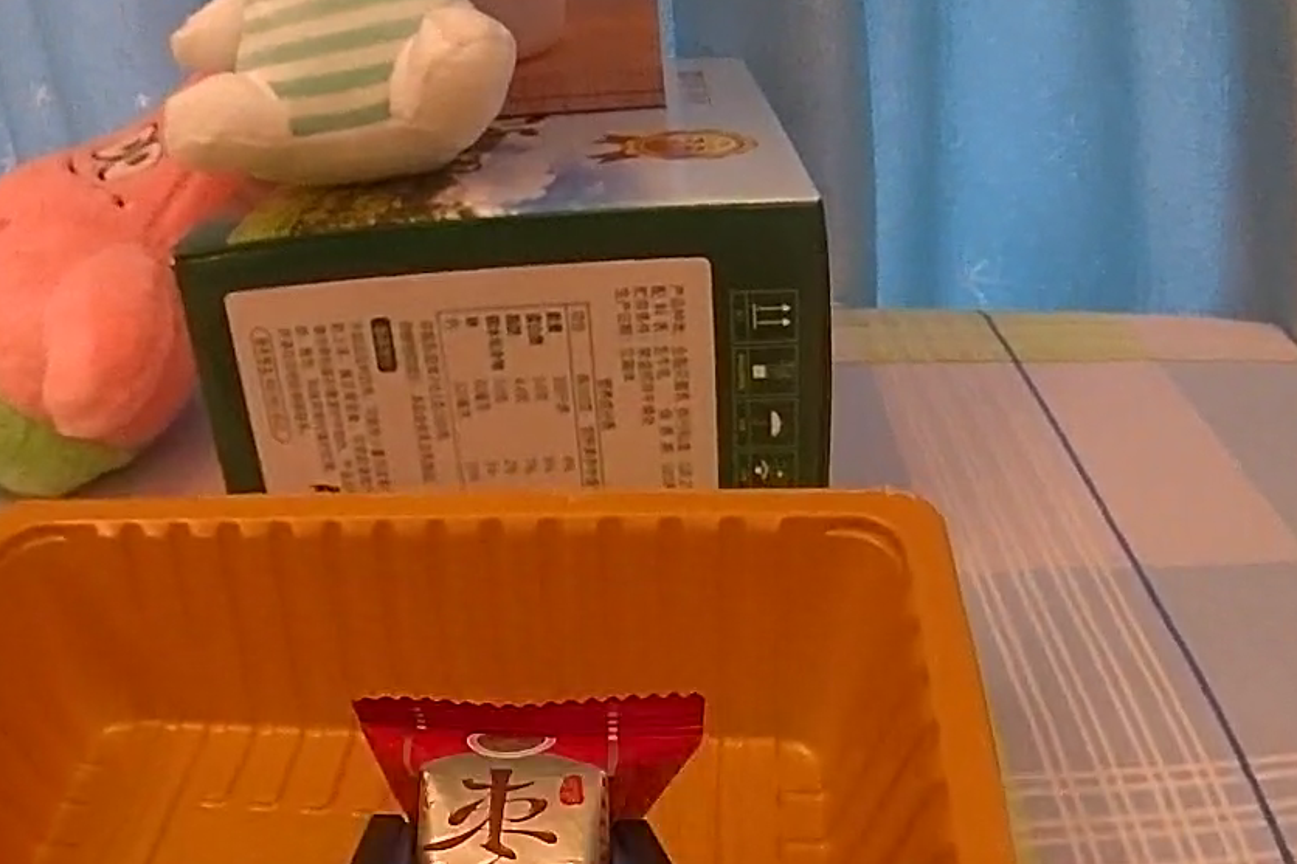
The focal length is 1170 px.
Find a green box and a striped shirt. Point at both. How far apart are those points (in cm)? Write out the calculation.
Green box: at (601, 304), depth ~ 34.4 cm
Striped shirt: at (334, 3), depth ~ 33.4 cm
Gap in the image plane ~ 12.9 cm
Depth gap = 34.4 - 33.4 = 1.0 cm
Straight-line distance = sqrt(gap in the image plane**2 + depth gap**2) = sqrt(12.9**2 + 1.0**2) = 12.9 cm
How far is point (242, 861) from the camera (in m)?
0.302
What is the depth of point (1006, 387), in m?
0.481
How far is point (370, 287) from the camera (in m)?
0.349
